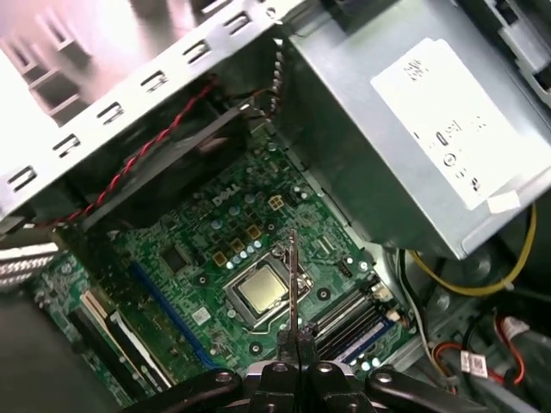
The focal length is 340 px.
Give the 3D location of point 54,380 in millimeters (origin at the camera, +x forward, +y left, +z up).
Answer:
(246, 160, -124)

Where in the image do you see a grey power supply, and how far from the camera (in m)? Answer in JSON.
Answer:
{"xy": [413, 129], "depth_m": 0.162}

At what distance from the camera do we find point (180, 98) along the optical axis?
0.497ft

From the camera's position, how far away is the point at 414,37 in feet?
0.535

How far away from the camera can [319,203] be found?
0.301 m

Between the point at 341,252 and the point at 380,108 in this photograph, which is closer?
the point at 380,108

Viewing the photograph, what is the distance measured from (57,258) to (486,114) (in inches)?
12.59

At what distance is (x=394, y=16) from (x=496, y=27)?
4.7 cm

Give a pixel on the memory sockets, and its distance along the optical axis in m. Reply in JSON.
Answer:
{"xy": [349, 314], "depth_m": 0.294}

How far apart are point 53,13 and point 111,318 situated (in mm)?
255

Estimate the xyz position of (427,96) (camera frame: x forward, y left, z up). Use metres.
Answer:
(0.162, -0.073, 0.055)

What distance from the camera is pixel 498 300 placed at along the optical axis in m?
0.291

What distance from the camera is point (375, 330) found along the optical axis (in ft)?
0.923

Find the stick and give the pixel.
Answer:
(293,275)

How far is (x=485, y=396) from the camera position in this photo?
230mm

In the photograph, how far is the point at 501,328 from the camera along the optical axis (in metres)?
0.252

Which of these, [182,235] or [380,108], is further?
[182,235]

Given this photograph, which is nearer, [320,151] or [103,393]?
[320,151]

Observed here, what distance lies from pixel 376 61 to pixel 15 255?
0.801 feet

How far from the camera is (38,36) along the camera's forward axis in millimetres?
302
